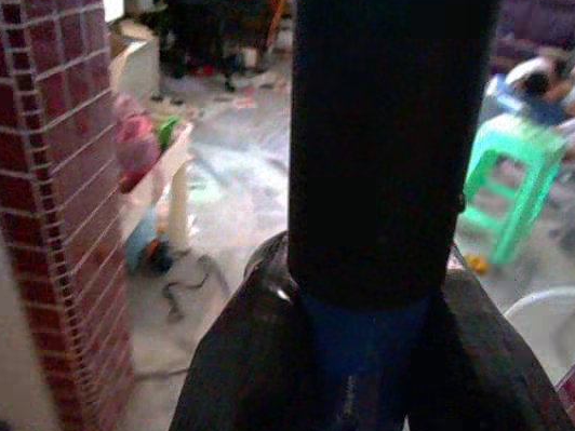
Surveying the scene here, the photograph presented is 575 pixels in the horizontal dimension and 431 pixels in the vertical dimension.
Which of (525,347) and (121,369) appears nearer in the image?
(525,347)

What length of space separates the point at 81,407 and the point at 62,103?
47.6 cm

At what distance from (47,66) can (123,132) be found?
16.21 inches

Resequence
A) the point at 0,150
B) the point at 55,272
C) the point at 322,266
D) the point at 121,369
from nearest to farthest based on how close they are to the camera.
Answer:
1. the point at 322,266
2. the point at 0,150
3. the point at 55,272
4. the point at 121,369

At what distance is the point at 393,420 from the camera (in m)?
0.074

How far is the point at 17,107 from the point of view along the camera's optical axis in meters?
0.418

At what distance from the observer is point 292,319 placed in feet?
0.210

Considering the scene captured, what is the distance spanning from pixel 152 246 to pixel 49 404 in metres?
0.521

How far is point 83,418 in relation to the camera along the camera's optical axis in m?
0.705

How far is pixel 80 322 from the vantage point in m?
0.599

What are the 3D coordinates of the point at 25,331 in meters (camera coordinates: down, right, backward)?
(0.156, -0.352, -0.604)

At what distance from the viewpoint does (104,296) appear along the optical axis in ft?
2.206

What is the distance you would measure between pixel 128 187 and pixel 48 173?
1.292 feet

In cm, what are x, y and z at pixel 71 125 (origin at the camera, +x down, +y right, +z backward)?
(-9.7, -23.5, -49.1)

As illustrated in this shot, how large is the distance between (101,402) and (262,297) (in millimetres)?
798

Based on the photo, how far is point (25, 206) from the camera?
0.480 metres

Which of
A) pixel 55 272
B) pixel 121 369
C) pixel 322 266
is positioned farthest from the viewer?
pixel 121 369

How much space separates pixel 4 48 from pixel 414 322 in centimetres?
44.4

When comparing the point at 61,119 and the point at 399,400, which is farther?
the point at 61,119

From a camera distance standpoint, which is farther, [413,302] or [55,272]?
[55,272]

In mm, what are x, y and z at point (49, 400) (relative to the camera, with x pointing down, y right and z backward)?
(290, -373, -700)

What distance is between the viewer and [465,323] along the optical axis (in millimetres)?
62

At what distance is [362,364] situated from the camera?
66mm
